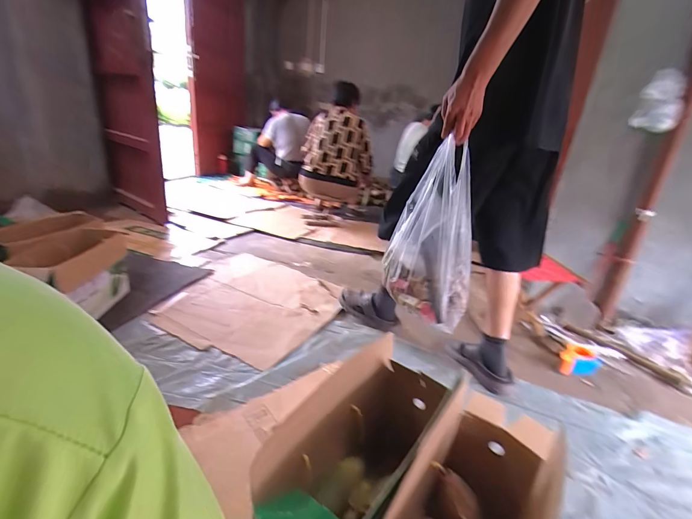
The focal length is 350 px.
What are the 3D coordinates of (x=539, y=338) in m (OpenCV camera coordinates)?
(0.788, 0.324, 1.408)

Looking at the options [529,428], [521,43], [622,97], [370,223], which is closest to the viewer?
[529,428]

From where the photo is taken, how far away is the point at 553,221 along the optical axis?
4.823 feet

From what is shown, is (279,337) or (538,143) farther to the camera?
(279,337)

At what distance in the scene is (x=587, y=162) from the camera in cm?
133.0

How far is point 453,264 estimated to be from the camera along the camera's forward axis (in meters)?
0.838

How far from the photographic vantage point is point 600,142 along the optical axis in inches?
54.96

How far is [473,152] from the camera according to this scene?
2.741 ft

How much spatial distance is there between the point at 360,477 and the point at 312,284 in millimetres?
1140

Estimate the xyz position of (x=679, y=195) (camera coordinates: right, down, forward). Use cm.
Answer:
(129.2, -24.6, 134.0)

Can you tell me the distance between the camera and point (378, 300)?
134.2cm

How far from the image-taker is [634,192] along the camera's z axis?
1.325m

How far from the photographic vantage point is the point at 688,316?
1.454 metres

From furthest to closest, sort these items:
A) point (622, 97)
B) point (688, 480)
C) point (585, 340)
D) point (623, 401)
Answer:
point (585, 340) → point (622, 97) → point (623, 401) → point (688, 480)

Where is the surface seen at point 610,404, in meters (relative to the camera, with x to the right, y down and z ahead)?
(0.855, 0.470, 1.114)

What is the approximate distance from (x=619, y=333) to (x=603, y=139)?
799mm

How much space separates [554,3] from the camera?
703mm

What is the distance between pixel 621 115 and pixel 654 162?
21.3 centimetres

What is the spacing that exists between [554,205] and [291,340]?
120.0cm

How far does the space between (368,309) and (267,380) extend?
1.647 feet

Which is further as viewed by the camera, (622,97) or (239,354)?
(622,97)

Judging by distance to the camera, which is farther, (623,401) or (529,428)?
(623,401)

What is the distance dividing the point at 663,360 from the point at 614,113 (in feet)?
3.116
